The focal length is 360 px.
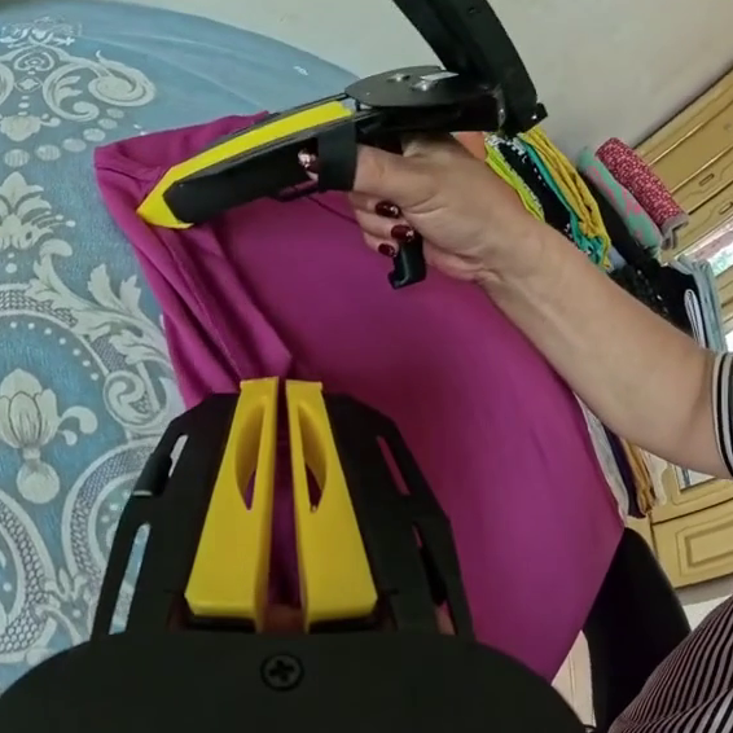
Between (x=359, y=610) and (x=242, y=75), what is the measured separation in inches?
22.47

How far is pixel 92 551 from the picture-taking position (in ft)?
0.38

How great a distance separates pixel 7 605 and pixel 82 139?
1.049 feet

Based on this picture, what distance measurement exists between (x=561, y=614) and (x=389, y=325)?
37.4 cm

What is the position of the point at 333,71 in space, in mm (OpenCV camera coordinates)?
(-32, -597, 609)

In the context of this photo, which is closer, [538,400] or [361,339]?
[361,339]

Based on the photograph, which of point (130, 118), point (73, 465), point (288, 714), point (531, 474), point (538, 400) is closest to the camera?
point (288, 714)

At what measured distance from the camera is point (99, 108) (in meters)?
0.22

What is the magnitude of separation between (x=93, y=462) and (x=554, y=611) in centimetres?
45.3

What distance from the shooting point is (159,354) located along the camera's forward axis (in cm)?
18.0

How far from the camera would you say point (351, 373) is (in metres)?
0.27

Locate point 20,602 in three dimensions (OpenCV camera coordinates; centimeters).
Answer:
(-13.8, 9.8, 8.2)

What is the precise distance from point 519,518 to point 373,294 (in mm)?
265

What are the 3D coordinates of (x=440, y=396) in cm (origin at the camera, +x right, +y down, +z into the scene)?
(6.8, 2.6, 33.1)

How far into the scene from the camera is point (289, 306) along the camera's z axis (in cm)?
25.7

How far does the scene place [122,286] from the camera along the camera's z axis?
17.9cm

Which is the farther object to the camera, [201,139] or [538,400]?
[538,400]

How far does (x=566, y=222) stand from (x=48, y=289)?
0.94 meters

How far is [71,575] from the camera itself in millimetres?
104

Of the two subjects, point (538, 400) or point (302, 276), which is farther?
point (538, 400)

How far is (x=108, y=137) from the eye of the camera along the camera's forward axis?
21.5 centimetres

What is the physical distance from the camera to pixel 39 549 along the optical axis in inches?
3.91

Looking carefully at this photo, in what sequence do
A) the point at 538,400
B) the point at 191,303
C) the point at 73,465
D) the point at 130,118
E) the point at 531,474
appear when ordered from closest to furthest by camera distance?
the point at 73,465, the point at 191,303, the point at 130,118, the point at 531,474, the point at 538,400
